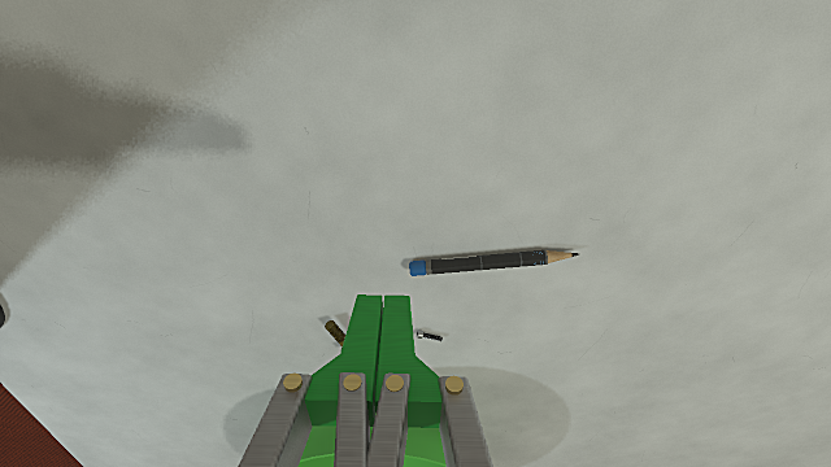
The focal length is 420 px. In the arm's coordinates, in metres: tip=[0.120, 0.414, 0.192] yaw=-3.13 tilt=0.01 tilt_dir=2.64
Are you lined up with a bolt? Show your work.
Bolt: pixel (429, 336)
Going straight down, the gripper lands at: (397, 151)
Error right in the picture ~ 0.021 m
Error up in the picture ~ -0.151 m
Picture right, in the arm's axes = (cos(yaw), sin(yaw)) = (cos(-3.13), sin(-3.13)) = (-1.000, -0.012)
Picture up, in the arm's axes = (-sin(yaw), cos(yaw)) = (0.012, -1.000)
Move = error right * picture right + error up * picture up = 0.021 * (-1.000, -0.012) + (-0.151) * (0.012, -1.000) = (-0.023, 0.151) m
Target = tip + move = (0.120, 0.414) + (-0.023, 0.151) = (0.097, 0.565) m
Length of the move = sqrt((-0.023)**2 + 0.151**2) = 0.153 m
Lined up (within 0.02 m)? 0.153 >= 0.02, so no
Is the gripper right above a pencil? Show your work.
Pencil: pixel (486, 262)
Going straight down, the gripper lands at: (397, 151)
Error right in the picture ~ 0.054 m
Error up in the picture ~ -0.072 m
Picture right, in the arm's axes = (cos(yaw), sin(yaw)) = (cos(-3.13), sin(-3.13)) = (-1.000, -0.012)
Picture up, in the arm's axes = (-sin(yaw), cos(yaw)) = (0.012, -1.000)
Move = error right * picture right + error up * picture up = 0.054 * (-1.000, -0.012) + (-0.072) * (0.012, -1.000) = (-0.055, 0.071) m
Target = tip + move = (0.120, 0.414) + (-0.055, 0.071) = (0.065, 0.485) m
Length of the move = sqrt((-0.055)**2 + 0.071**2) = 0.090 m
Lined up (within 0.02 m)? 0.090 >= 0.02, so no
